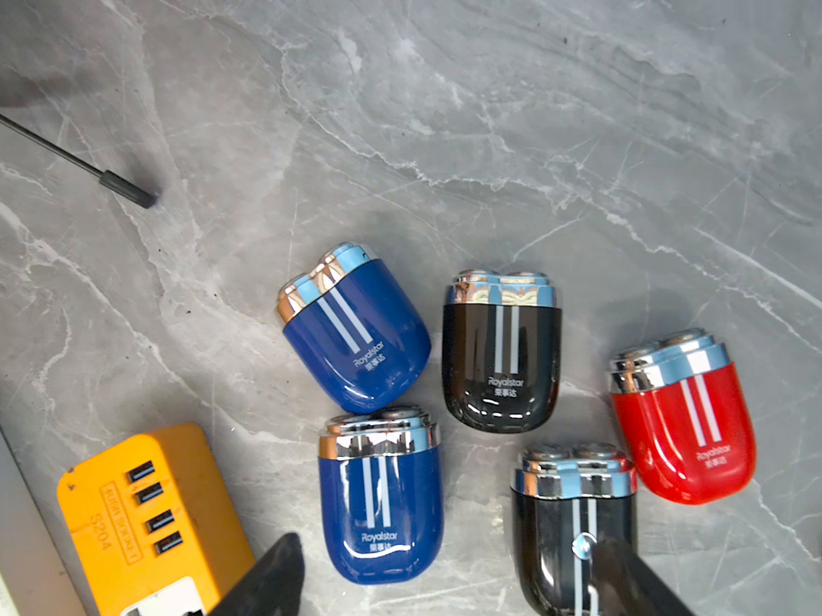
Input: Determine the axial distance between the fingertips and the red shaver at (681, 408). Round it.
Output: 0.08 m
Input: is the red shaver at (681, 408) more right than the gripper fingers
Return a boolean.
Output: true
